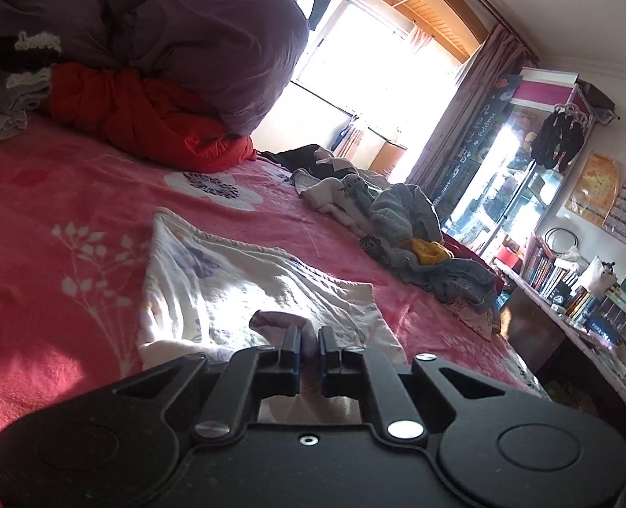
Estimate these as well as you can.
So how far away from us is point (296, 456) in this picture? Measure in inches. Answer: About 2.1 in
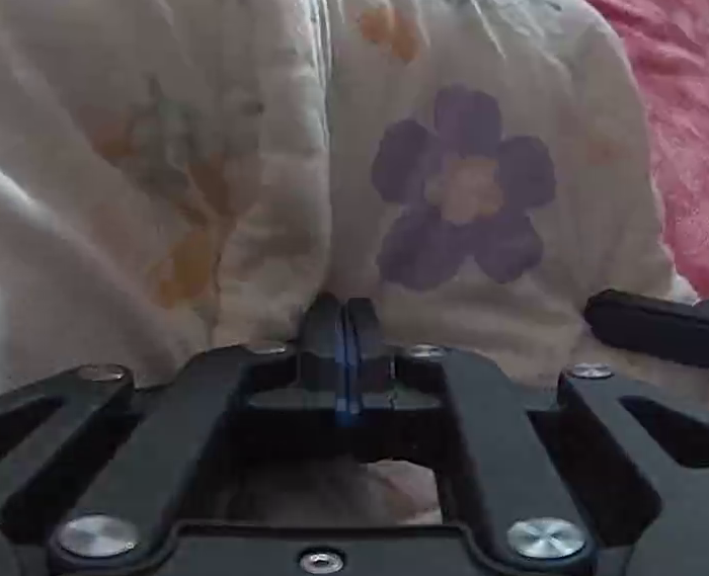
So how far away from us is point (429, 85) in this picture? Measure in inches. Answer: About 6.7 in
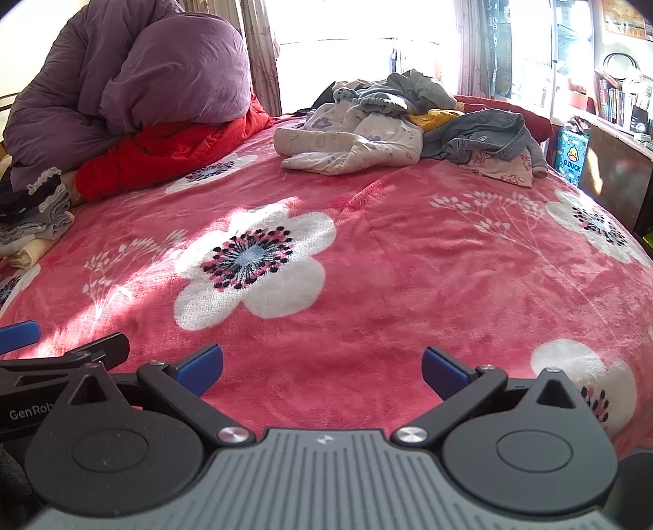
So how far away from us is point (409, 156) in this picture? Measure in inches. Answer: About 21.1 in
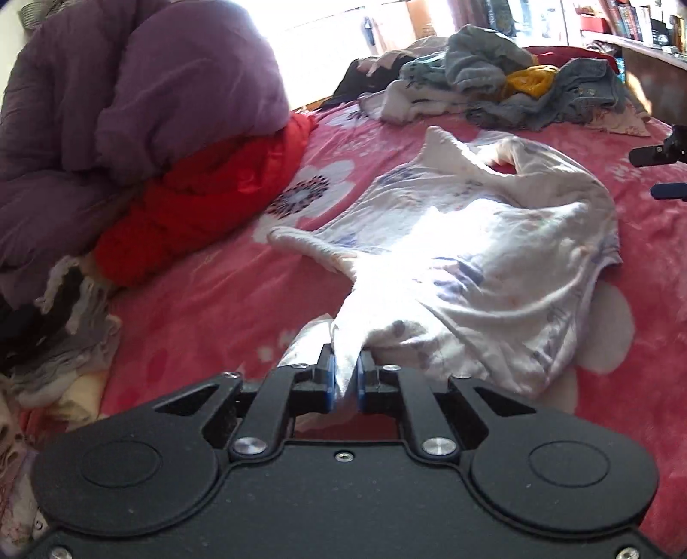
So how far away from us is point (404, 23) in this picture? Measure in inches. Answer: About 101.7 in
